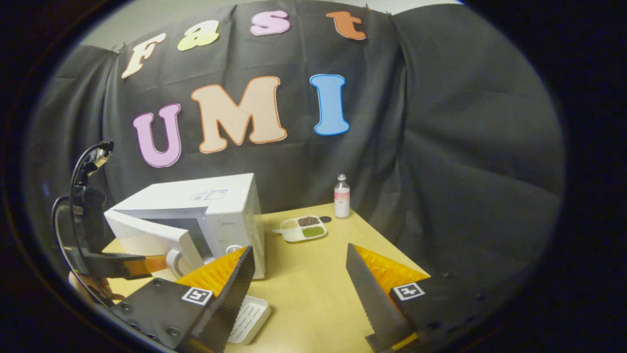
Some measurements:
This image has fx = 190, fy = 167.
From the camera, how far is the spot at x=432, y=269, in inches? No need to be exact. 27 in
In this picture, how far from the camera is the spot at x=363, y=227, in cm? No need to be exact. 62 cm
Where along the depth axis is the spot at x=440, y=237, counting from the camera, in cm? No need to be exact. 67 cm
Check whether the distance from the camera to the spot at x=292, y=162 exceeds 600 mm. Yes
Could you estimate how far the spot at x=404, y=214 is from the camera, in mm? 939 mm
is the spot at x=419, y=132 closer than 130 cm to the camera Yes
